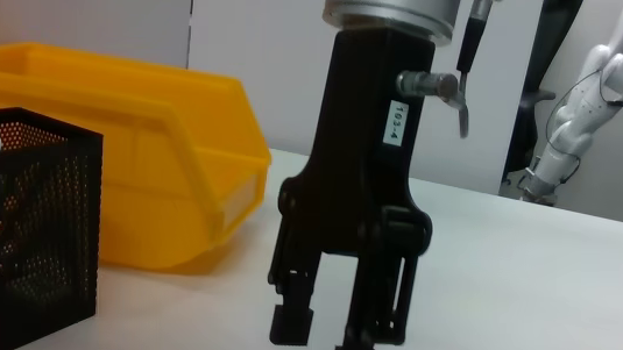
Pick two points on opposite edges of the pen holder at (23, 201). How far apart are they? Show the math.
Physical size ≈ 13.3 cm
Edge pixels: (25, 111), (25, 343)
Size in the image = 343 - 111 = 232 px
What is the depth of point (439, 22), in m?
0.261
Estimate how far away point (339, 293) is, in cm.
49.3
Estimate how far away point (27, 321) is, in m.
0.377
